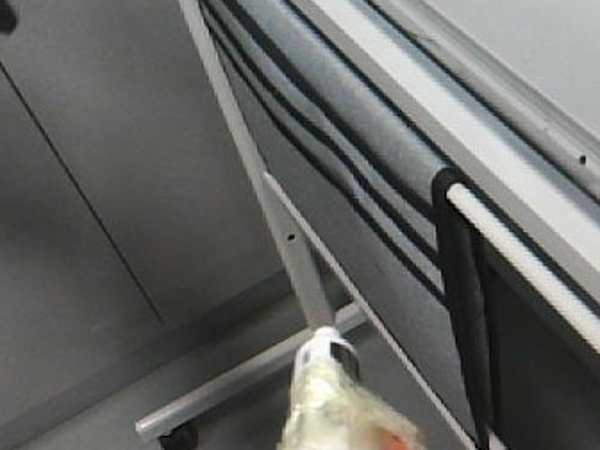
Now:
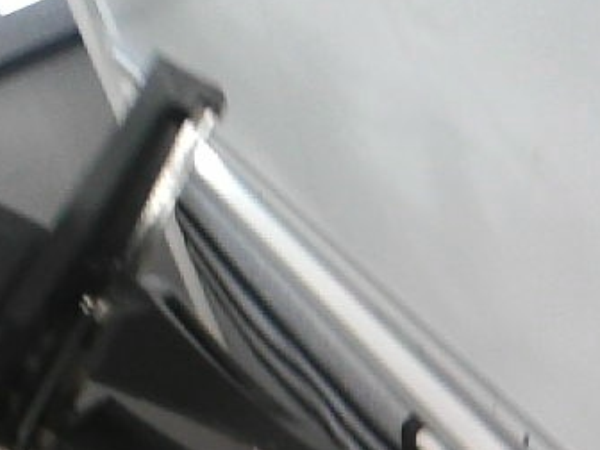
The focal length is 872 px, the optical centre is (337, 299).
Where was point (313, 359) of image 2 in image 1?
[337, 116]
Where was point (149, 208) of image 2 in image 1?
moved
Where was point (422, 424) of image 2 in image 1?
[455, 174]
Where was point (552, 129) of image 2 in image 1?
out of view
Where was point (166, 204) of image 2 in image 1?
moved
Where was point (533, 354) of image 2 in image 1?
out of view
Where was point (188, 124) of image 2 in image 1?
out of view
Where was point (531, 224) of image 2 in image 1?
out of view
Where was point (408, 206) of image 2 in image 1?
out of view
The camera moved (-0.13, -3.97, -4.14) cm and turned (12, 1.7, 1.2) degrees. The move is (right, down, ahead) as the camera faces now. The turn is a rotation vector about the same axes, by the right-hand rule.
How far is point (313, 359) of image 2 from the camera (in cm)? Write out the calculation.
Same point in image 1: (337, 116)
Lens distortion: small
Corrected for the turn = (337, 116) rotated by (-12, -1.7, -1.2) degrees = (309, 302)
Shift in y = 302 − 359 = -57 px
Pixels from centre = 302 − 299 = 3 px
Depth = (focal length × move down − pixels from centre × move ahead) / shift = (872 × (-3.97) − 3 × (-4.14)) / (-57) = (-3461.84 − (-12.42)) / (-57) = -3449.42 / (-57) = 60.5 cm
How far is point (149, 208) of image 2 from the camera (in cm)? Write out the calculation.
Same point in image 1: it moved, so can't triangulate
Depth ≈ 22.2 cm
